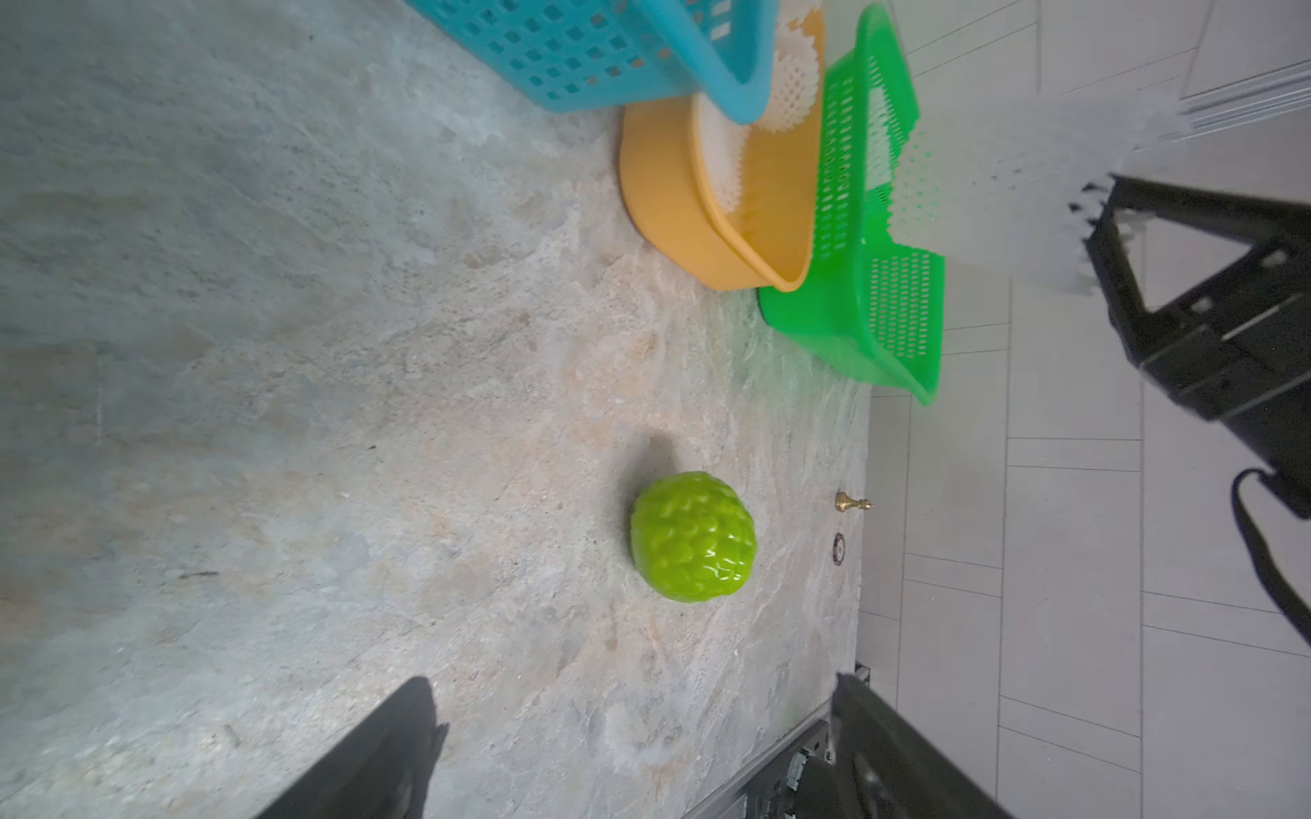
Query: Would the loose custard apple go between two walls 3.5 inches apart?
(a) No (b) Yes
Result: b
